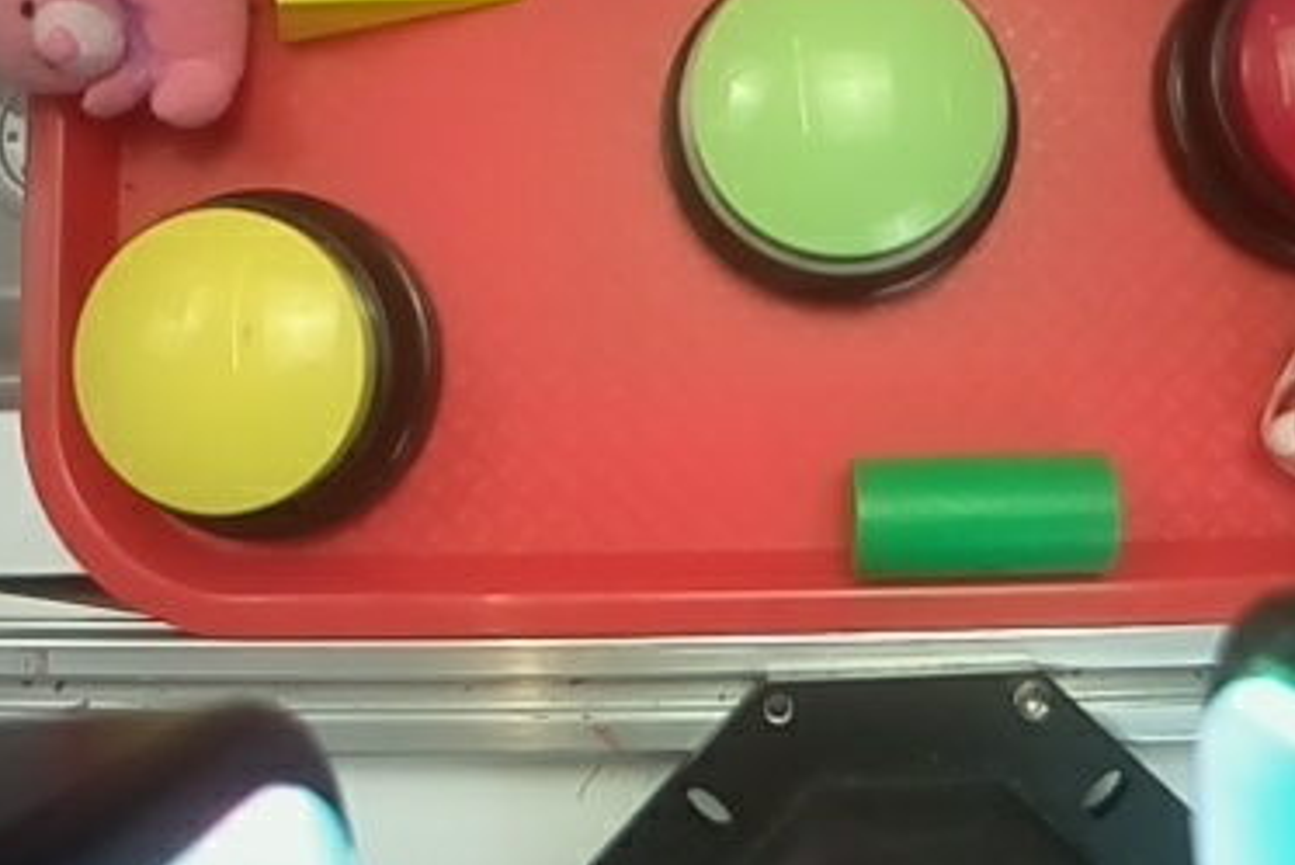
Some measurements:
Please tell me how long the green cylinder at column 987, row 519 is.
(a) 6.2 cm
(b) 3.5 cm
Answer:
(a)
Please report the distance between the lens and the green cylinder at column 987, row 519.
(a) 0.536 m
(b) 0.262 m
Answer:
(b)
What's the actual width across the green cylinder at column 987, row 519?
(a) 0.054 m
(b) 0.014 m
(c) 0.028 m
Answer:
(c)
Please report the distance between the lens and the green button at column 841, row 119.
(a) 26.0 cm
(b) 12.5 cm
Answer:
(a)
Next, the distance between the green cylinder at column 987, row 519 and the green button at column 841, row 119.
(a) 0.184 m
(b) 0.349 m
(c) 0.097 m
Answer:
(c)
